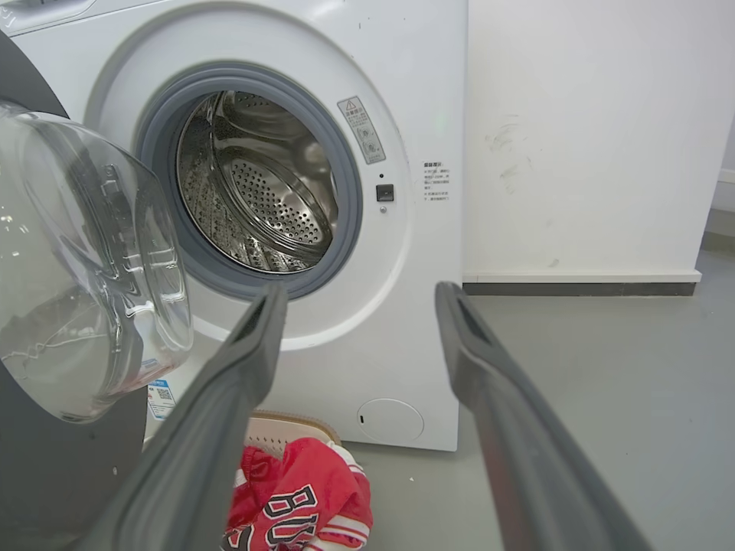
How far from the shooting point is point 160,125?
0.500 m

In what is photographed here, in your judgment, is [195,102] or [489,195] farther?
[489,195]

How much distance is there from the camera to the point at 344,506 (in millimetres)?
424

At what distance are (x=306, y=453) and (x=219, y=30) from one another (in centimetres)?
52.1

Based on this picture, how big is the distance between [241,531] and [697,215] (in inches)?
48.07

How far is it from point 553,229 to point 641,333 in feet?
1.100

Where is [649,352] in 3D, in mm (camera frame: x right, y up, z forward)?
(651, -178, 882)

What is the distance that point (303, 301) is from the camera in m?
0.581

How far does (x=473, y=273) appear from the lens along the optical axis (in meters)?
1.141

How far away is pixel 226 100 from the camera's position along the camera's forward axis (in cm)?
80.8

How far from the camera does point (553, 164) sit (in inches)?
38.54

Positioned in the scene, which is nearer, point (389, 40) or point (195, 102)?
point (389, 40)

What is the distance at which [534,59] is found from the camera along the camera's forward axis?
0.881 m

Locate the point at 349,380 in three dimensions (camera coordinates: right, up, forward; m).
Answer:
(-0.031, -0.172, 0.618)

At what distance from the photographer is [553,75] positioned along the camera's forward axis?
2.918ft

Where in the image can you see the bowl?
[58,261]

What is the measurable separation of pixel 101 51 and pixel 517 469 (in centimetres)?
61.5

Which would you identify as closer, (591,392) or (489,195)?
(591,392)
